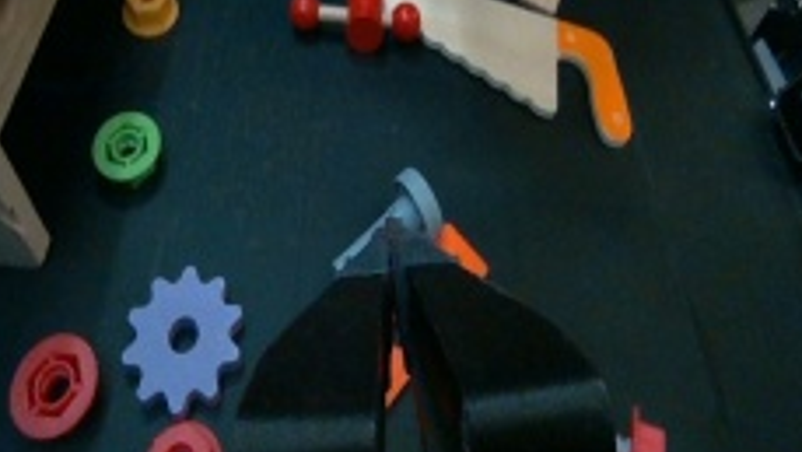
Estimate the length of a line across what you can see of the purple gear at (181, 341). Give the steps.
Actual size ≈ 5.0 cm
Opposite edges: (134, 341), (232, 341)
Size in pixels = 232 − 134 = 98 px
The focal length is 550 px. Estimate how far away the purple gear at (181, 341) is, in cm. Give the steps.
Distance = focal length × actual size ÷ size in pixels = 550 × 5.0 ÷ 98 = 28.1 cm
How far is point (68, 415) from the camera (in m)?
0.25
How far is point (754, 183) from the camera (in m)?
0.38
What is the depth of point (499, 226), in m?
0.34
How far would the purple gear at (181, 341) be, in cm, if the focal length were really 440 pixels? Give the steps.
Distance = focal length × actual size ÷ size in pixels = 440 × 5.0 ÷ 98 = 22.4 cm
